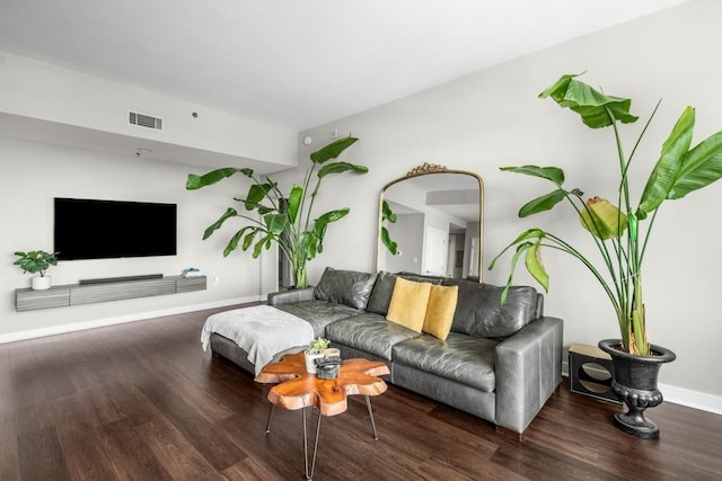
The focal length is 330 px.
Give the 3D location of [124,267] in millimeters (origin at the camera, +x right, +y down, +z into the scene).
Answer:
(-3381, 387, 4676)

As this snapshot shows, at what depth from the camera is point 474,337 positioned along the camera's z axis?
2.80 metres

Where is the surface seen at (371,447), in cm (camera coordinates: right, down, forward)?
(6, 124, 195)

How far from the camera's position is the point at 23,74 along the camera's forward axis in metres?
3.12

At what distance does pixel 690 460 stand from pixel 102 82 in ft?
19.1

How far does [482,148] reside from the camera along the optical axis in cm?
333

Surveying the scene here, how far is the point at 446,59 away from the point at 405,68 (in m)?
0.40

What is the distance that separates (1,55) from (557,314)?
18.3ft

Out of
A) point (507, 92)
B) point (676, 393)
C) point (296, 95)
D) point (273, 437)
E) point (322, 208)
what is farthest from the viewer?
point (322, 208)

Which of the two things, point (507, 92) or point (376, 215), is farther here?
point (376, 215)

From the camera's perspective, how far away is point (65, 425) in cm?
215

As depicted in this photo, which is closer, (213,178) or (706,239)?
(706,239)

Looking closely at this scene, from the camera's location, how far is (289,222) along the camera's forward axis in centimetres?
468

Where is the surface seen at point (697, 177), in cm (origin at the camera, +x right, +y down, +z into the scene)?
(187, -35, 181)

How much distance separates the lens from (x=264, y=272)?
633cm

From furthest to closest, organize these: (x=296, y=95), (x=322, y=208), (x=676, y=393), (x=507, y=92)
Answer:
(x=322, y=208) > (x=296, y=95) > (x=507, y=92) > (x=676, y=393)

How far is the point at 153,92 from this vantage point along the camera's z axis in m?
3.91

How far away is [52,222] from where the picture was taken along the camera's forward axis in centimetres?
407

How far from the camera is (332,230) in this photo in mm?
4930

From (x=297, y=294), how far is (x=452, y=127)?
266cm

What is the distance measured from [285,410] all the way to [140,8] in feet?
10.4

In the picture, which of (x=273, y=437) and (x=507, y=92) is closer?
(x=273, y=437)

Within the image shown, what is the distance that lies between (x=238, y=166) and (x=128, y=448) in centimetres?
420
